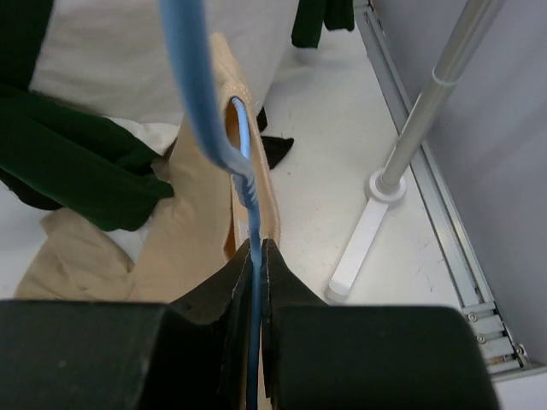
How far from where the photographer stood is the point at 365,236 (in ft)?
1.570

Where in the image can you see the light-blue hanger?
(246,175)

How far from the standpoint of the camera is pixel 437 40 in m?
0.515

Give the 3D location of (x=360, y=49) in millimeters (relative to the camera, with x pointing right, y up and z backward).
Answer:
(161, 300, -619)

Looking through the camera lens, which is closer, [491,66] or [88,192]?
[88,192]

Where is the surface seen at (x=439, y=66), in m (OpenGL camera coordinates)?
(0.136, 0.118, -0.271)

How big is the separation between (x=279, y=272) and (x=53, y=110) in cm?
28.5

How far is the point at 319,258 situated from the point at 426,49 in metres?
0.386

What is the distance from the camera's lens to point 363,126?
0.562 metres

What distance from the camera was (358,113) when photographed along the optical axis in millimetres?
572

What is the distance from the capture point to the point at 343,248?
496 mm

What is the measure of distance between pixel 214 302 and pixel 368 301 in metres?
0.430

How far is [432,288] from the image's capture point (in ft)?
1.547

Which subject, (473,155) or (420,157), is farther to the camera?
(420,157)

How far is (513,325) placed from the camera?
0.462 meters

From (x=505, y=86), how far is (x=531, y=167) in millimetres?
104

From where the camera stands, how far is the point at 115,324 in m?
0.033

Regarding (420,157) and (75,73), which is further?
(420,157)
